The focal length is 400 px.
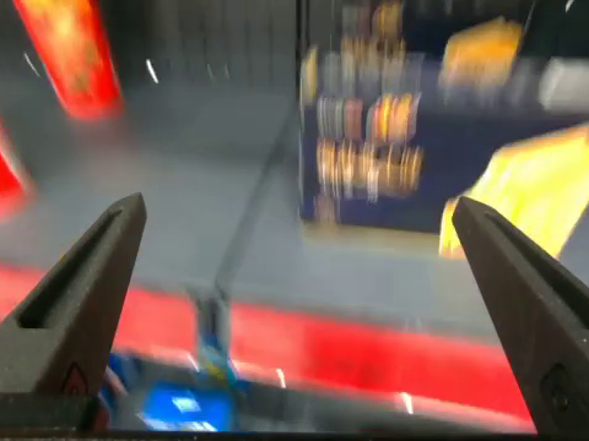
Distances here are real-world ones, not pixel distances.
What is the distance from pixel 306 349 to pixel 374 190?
10.4 centimetres

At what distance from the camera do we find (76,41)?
0.374m

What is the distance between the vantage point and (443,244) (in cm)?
26.7

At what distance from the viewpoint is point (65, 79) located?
0.391 metres

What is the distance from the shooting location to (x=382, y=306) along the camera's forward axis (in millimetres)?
230

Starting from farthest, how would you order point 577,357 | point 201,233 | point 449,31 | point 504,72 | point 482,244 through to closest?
1. point 449,31
2. point 201,233
3. point 504,72
4. point 482,244
5. point 577,357

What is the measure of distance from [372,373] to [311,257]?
0.077m

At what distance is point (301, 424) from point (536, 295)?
1.865 ft

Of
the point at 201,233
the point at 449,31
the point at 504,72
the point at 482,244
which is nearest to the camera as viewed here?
the point at 482,244

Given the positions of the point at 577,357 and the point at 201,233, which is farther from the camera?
the point at 201,233

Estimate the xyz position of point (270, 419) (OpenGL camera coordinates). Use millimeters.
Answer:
(-36, -291, -583)

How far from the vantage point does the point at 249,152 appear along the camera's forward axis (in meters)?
0.359

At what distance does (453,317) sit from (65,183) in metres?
0.306

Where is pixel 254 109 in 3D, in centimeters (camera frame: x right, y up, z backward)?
(-4.3, 11.7, -42.1)

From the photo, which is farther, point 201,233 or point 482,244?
point 201,233

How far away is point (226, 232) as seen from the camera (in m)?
0.280

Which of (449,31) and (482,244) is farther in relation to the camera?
(449,31)

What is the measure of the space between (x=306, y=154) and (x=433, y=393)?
0.154 meters

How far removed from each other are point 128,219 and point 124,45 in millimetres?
449

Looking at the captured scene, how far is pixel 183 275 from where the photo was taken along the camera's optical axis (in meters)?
0.249

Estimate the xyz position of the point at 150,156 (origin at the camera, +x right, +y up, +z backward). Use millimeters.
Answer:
(-130, 58, -354)

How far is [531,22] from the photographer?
0.385 m

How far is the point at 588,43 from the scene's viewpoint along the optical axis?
38.7 centimetres
